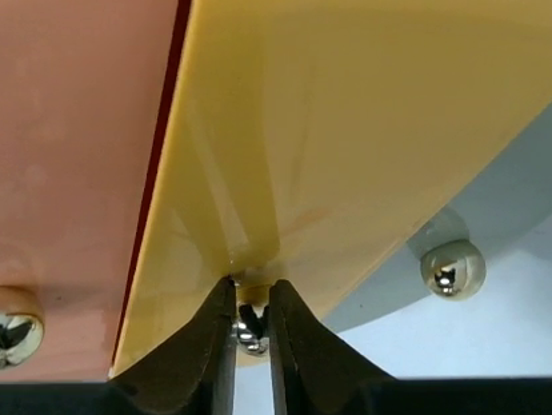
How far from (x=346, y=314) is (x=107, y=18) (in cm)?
18.1

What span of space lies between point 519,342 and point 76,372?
0.194 meters

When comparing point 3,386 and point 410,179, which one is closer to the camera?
point 3,386

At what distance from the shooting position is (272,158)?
0.337 feet

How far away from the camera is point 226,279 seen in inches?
5.65

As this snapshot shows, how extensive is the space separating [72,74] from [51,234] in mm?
47

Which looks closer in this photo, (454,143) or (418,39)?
(418,39)

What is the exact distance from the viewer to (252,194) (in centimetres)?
11.2

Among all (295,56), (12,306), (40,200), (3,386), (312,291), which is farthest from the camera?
(312,291)

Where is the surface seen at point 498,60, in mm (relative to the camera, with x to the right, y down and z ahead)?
(39, -26, 93)

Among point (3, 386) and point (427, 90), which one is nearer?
point (3, 386)

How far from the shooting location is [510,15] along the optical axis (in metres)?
0.085

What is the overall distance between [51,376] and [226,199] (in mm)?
130

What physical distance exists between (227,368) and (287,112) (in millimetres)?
52

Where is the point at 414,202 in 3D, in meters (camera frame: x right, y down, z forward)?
(0.035, -0.001, 0.134)

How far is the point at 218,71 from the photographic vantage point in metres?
0.081

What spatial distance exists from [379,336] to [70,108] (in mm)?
297

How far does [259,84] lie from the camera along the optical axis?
0.085 m

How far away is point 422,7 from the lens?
80 millimetres

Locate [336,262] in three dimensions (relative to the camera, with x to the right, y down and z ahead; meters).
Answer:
(0.018, 0.016, 0.155)

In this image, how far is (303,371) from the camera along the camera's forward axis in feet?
0.268

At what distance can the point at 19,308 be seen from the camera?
12.9 cm

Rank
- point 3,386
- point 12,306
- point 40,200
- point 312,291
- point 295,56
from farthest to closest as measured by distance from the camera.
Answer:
point 312,291 → point 12,306 → point 40,200 → point 295,56 → point 3,386
